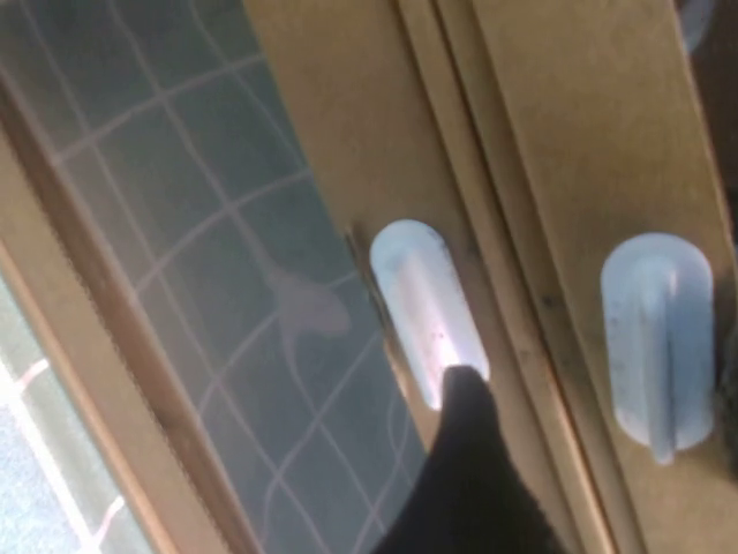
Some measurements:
(1) Along the viewing direction, how far away is the spot at (587, 338)?
Solution: 12.0 cm.
(2) From this vantage point, how far off is the spot at (687, 132)?
Solution: The depth is 9.8 cm.
(3) What is the distance between the camera and the spot at (460, 181)?
Solution: I'd estimate 12.1 cm.
(4) Estimate the distance between the camera and the spot at (725, 457).
Solution: Around 11.6 cm.
(5) Estimate, in the real 3D scene, the distance from the spot at (460, 181) to the spot at (687, 132).
Solution: The distance is about 3.7 cm.
(6) Quick sanity check: the spot at (599, 269) more than 5 cm out from the camera? Reply YES or NO.
Solution: YES
(7) Order the spot at (702, 531) and the spot at (639, 133) by distance to the camera: which is closest?
Solution: It's the spot at (639, 133).
(8) Please give distance of the spot at (725, 457) from the spot at (587, 338).
Solution: Somewhere around 2.9 cm.
